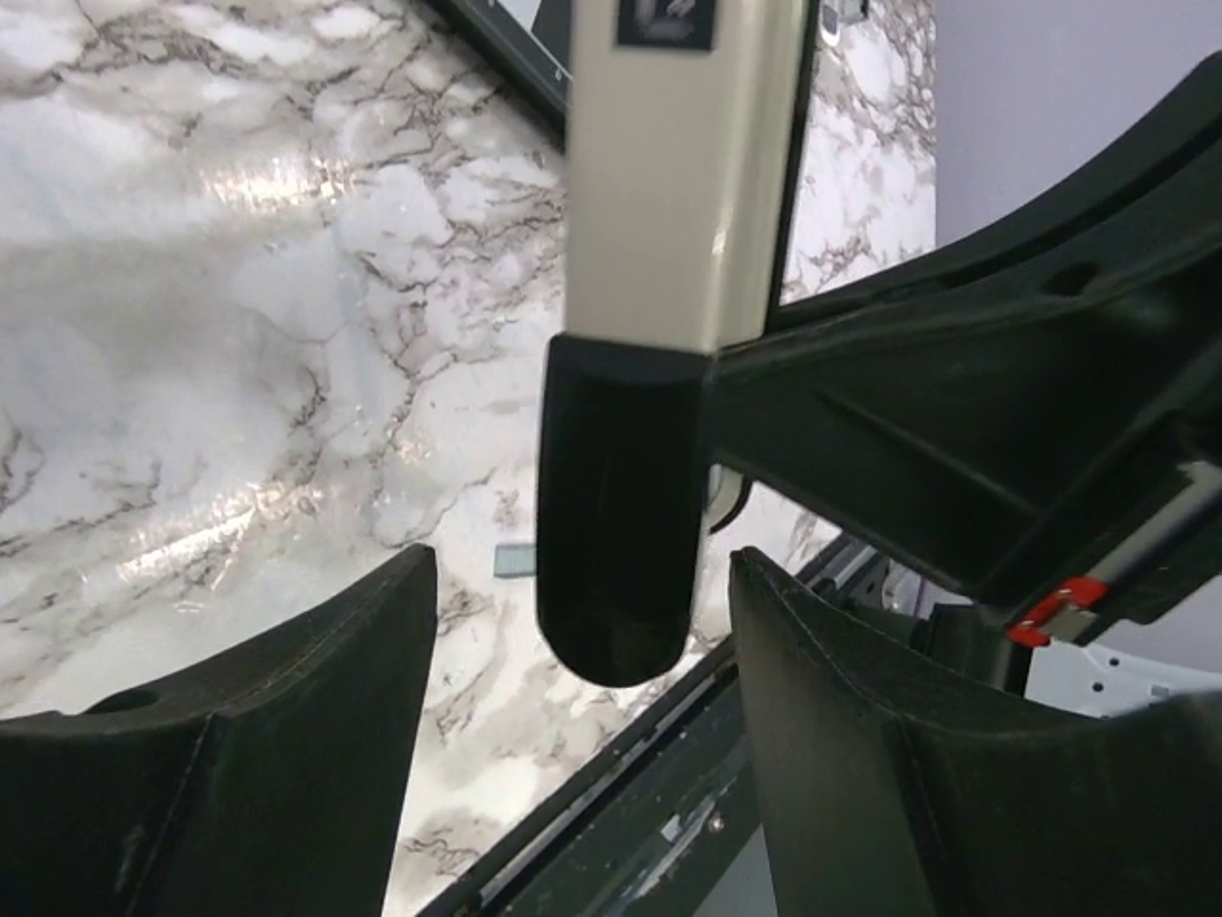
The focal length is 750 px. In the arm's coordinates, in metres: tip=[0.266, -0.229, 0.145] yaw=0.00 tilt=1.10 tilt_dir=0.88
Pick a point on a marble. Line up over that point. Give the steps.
Marble: pixel (281, 228)
Where the gripper would land: (271, 500)
Error right in the image ≈ 0.006 m
Error up in the image ≈ 0.082 m
Image right, in the arm's axes = (cos(yaw), sin(yaw)) = (cos(0.00), sin(0.00)) = (1.000, 0.000)
Image up, in the arm's axes = (-sin(yaw), cos(yaw)) = (0.000, 1.000)
Move = error right × image right + error up × image up = 0.006 × (1.000, 0.000) + 0.082 × (0.000, 1.000) = (0.006, 0.082) m
Goal = tip + move = (0.266, -0.229) + (0.006, 0.082) = (0.272, -0.147) m
Distance to move = √(0.006² + 0.082²) = 0.082 m
Lined up before moving (within 0.02 m)? 0.082 ≥ 0.02, so no
